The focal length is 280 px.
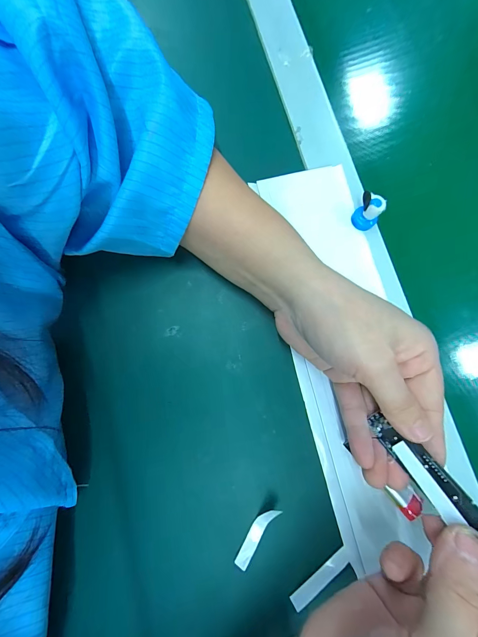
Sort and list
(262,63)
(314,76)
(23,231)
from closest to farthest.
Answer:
(23,231), (314,76), (262,63)

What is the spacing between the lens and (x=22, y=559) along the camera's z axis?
15.0 centimetres

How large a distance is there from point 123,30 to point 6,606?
0.308 m

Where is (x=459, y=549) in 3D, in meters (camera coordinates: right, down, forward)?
(0.098, 0.102, 0.125)

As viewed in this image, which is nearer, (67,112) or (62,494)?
(67,112)

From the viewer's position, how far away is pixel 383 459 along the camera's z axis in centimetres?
16.3

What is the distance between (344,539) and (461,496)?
78 millimetres

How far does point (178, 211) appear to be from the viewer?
174mm

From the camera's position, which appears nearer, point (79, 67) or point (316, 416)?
point (79, 67)

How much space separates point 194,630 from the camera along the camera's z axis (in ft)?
0.597

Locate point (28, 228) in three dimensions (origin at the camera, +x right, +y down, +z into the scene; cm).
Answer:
(-11.4, -4.9, 15.2)

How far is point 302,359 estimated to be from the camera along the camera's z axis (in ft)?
0.669

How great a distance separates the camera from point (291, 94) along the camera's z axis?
25.3 cm

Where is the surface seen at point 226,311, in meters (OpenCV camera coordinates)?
(-0.009, -0.006, 0.218)

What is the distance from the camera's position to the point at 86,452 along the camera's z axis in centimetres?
19.5

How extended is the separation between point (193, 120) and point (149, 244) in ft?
0.261

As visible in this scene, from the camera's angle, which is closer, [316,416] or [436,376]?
[436,376]

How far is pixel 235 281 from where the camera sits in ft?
0.650

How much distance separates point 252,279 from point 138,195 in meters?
0.082

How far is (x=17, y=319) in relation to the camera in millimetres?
155

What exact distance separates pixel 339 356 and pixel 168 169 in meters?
0.140

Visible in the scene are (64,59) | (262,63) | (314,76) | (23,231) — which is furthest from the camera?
(262,63)

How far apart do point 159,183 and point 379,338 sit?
0.147 metres
